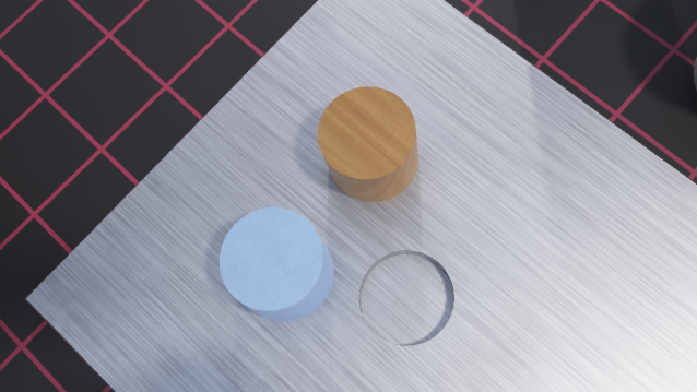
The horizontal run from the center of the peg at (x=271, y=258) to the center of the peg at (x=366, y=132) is 1.9 inches.
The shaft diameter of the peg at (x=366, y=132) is 1.2 inches.
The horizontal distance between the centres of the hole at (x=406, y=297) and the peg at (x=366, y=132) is 1.9 inches.
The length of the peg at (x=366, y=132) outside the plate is 1.0 inches.
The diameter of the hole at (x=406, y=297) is 1.2 inches.
